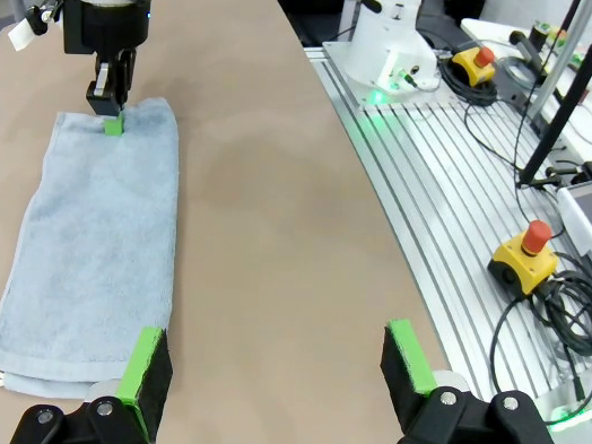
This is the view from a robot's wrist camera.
range to the surface at (180, 69): 56 cm.
distance from the surface at (564, 330) to the surface at (431, 183): 33 cm.
less depth (the surface at (362, 399) vs the surface at (436, 103)): The surface at (362, 399).
shallower of the surface at (376, 440) and the surface at (431, 183): The surface at (376, 440).
